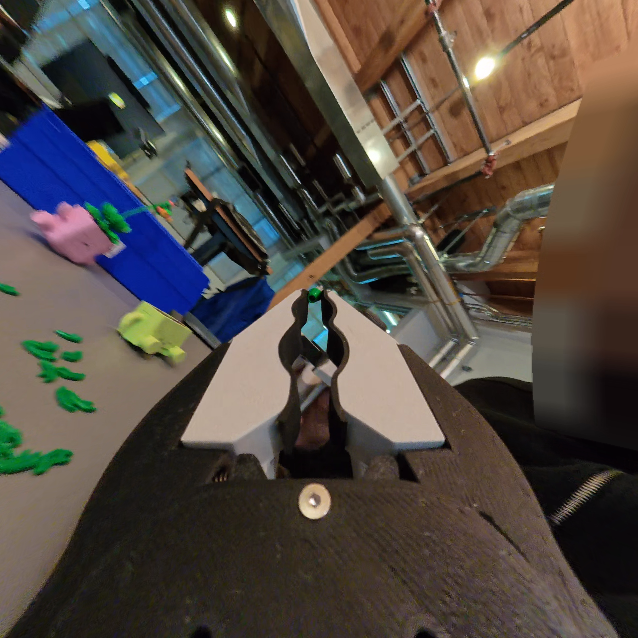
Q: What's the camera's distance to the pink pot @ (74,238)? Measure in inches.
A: Roughly 11.9 in.
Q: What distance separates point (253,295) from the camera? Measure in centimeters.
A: Roughly 220.9 cm.
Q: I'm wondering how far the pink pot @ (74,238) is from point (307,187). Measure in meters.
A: Roughly 5.016 m.
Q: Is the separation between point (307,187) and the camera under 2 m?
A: No.
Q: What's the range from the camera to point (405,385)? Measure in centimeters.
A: Roughly 7.9 cm.
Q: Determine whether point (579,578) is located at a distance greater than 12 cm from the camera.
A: Yes.
